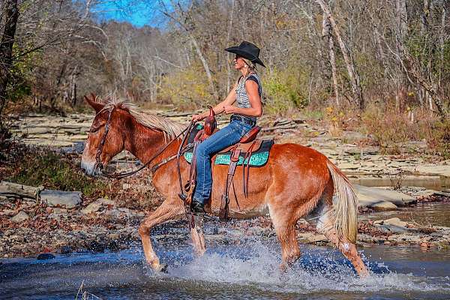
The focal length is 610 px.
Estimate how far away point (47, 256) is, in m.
9.211
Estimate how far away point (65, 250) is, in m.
9.805
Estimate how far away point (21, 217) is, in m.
11.523
